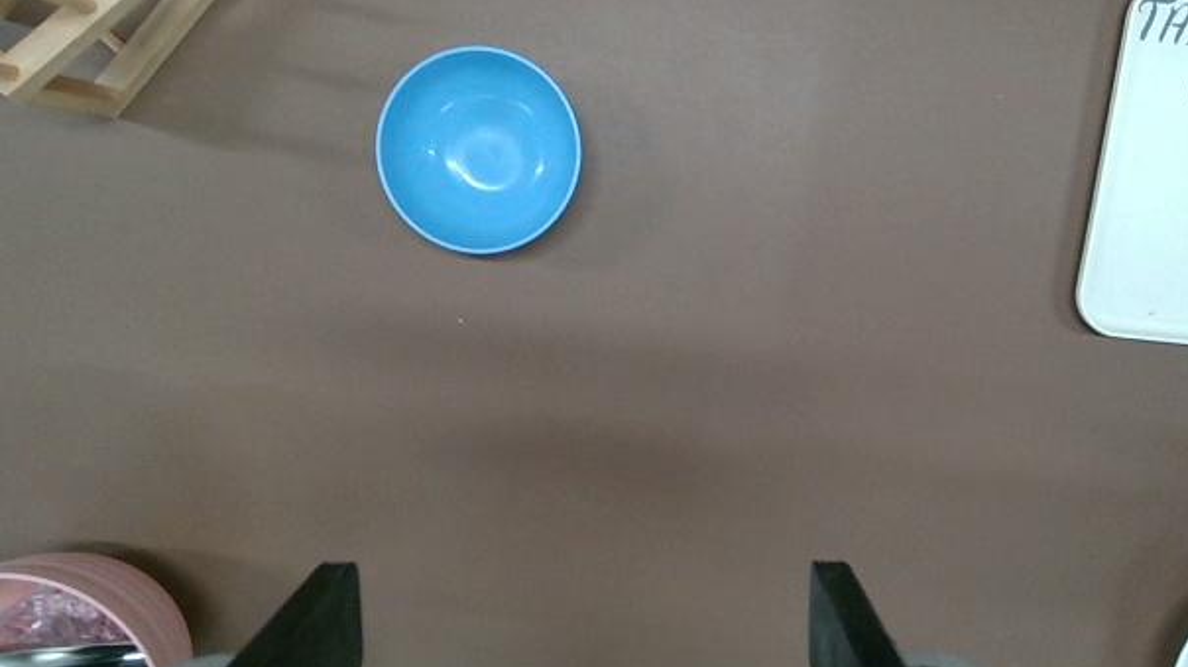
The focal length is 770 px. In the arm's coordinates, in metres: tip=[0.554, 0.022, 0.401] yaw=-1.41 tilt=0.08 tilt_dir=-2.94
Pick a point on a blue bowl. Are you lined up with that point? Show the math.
Blue bowl: pixel (478, 138)
Going straight down, the gripper lands at: (620, 284)
Error right in the image ≈ -0.097 m
Error up in the image ≈ 0.108 m
Image right, in the arm's axes = (cos(yaw), sin(yaw)) = (cos(-1.41), sin(-1.41)) = (0.160, -0.987)
Image up, in the arm's axes = (-sin(yaw), cos(yaw)) = (0.987, 0.160)
Move = error right × image right + error up × image up = -0.097 × (0.160, -0.987) + 0.108 × (0.987, 0.160) = (0.091, 0.113) m
New position = tip + move = (0.554, 0.022) + (0.091, 0.113) = (0.645, 0.135) m
Length of the move = √(0.091² + 0.113²) = 0.145 m
Lined up (within 0.02 m)? 0.145 ≥ 0.02, so no
